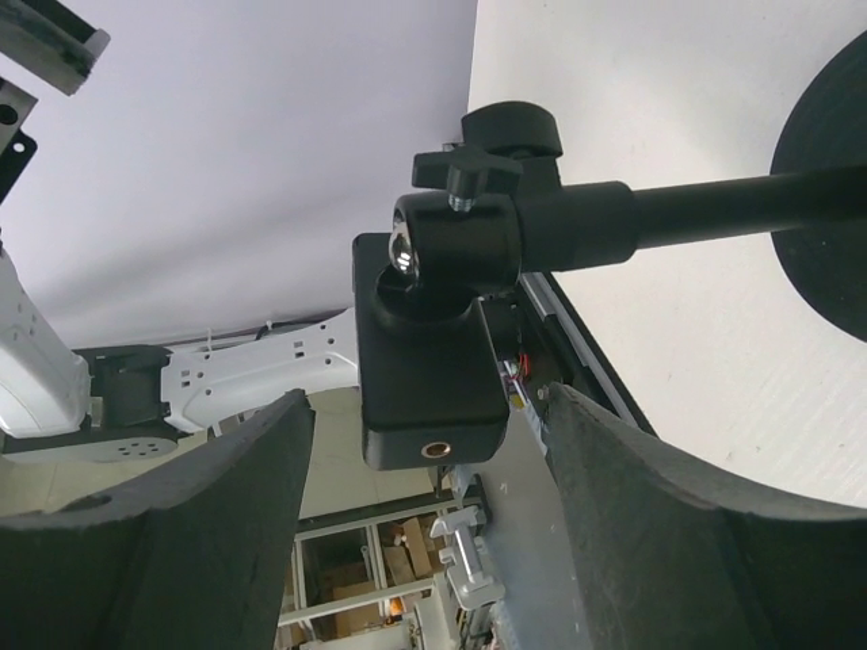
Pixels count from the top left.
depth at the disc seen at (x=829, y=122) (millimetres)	189
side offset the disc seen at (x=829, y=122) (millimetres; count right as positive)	144
